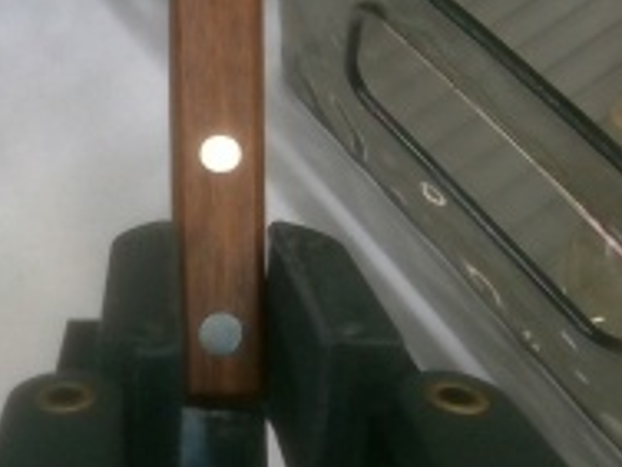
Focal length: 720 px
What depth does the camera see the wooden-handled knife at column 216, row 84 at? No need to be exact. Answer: 9cm.
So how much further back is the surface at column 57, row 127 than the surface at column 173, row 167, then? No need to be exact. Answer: 12cm.
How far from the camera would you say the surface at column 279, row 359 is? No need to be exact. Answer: 8cm.
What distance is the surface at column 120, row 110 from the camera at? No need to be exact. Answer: 21cm.
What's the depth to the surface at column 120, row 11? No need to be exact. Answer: 23cm.
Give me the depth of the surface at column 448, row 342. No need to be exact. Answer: 19cm.
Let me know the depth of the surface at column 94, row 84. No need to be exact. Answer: 22cm.
